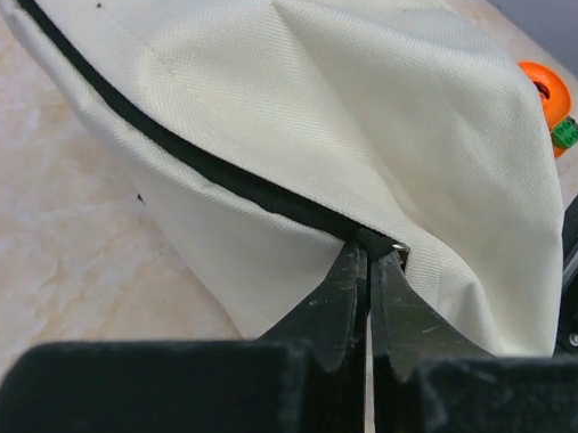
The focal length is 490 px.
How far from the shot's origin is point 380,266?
12.0 cm

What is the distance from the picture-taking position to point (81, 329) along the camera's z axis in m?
0.447

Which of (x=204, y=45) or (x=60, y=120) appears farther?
(x=60, y=120)

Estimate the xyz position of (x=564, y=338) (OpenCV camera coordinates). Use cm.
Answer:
(28.6, 12.9, 47.8)

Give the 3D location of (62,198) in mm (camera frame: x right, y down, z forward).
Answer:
(-205, -17, 488)

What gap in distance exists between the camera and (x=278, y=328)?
0.284ft

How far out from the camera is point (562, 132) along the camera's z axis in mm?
559

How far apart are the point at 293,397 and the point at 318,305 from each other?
62 mm

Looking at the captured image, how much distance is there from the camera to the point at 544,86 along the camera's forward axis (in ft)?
1.911

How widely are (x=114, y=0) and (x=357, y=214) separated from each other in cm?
10.1

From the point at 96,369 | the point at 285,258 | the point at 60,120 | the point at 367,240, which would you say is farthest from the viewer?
the point at 60,120

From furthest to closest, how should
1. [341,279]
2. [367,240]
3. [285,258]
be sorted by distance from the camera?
[285,258] > [367,240] > [341,279]

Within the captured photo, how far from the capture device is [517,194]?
0.504ft

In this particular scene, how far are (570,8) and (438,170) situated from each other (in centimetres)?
66.5

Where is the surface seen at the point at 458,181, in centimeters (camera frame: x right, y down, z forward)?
(5.8, -1.2, 16.2)

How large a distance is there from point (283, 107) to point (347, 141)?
0.080ft

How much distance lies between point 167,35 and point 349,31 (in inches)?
2.13

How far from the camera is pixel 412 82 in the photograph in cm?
15.0

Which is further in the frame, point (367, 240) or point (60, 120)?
point (60, 120)

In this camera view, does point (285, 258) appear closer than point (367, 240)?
No

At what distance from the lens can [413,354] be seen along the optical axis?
70mm

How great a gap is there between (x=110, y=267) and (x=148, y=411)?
462 millimetres

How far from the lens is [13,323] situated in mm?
445
